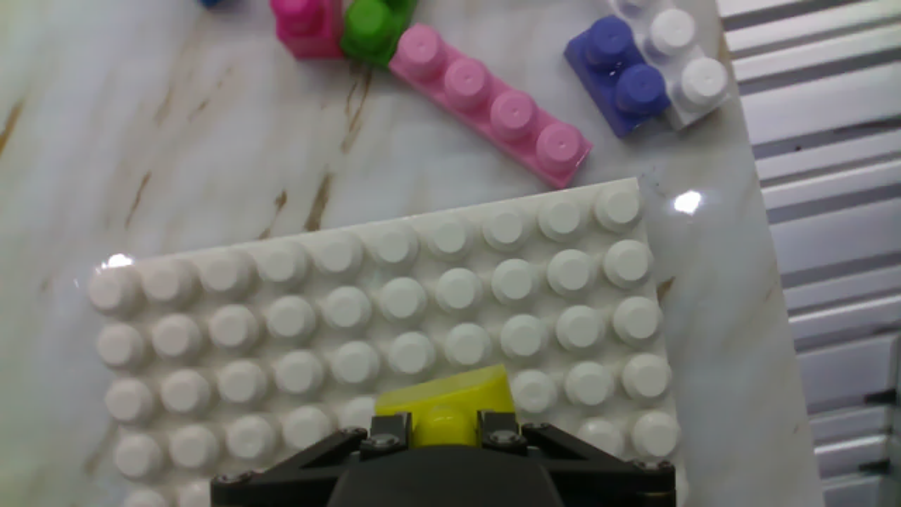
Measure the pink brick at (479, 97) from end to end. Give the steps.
Physical size: about 12.2 cm
Edges: (400, 40), (578, 167)
Size in pixels = sqrt((578 - 400)^2 + (167 - 40)^2) = 219 px
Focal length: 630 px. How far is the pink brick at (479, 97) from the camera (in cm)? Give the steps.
Depth = focal length * physical size / size in pixels = 630 * 12.2 / 219 = 35.1 cm
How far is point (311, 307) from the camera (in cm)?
35.7
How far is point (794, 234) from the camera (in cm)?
39.2
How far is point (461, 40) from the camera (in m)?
0.394
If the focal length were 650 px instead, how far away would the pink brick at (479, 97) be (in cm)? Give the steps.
Depth = focal length * physical size / size in pixels = 650 * 12.2 / 219 = 36.2 cm
